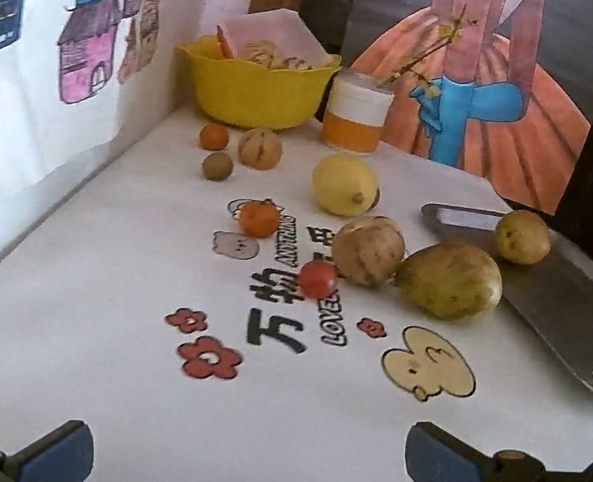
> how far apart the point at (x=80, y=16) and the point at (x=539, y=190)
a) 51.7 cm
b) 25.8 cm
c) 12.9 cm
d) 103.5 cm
d) 103.5 cm
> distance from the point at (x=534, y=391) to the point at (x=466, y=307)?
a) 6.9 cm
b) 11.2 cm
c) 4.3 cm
a) 6.9 cm
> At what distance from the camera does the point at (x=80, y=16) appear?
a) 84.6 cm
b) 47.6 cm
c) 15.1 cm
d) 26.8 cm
d) 26.8 cm
